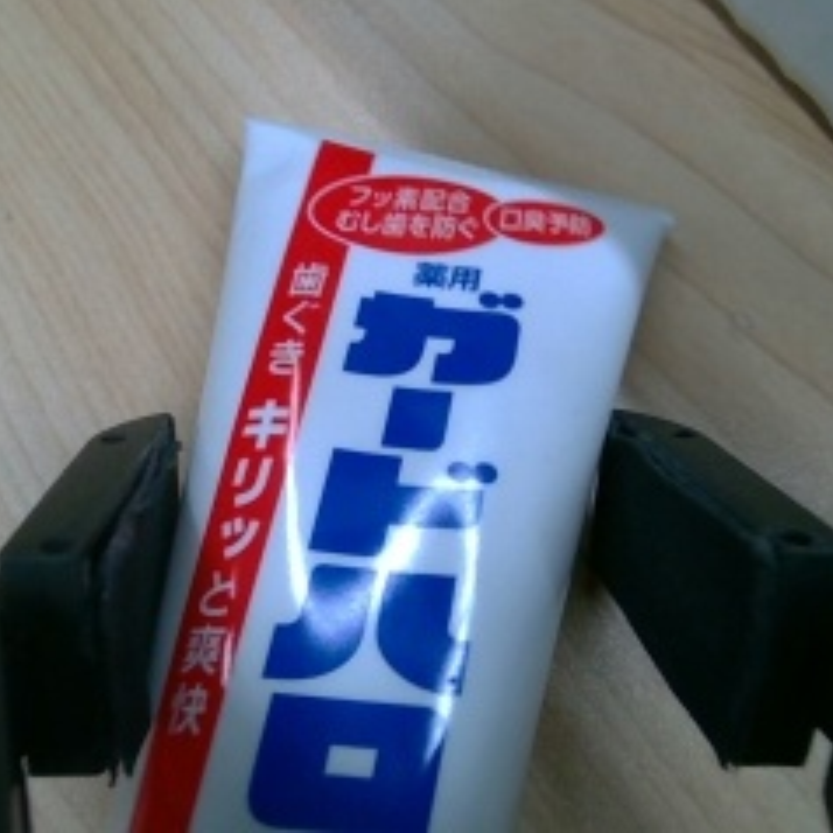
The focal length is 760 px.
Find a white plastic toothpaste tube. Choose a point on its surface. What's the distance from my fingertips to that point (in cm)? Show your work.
Where the fingertips would meet: at (387, 471), depth ≈ 11.2 cm
White plastic toothpaste tube: at (435, 295), depth ≈ 8.3 cm
Forward = object depth - fingertip depth = 8.3 - 11.2 = -2.9 cm
Right of the fingertips ≈ 0.3 cm
Down from the fingertips ≈ -2.1 cm
Distance = √(forward² + right² + down²) = √((-2.9)² + 0.3² + (-2.1)²) = 3.6 cm
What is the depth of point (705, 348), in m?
0.113
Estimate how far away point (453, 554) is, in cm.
7.7
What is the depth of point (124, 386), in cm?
11.2
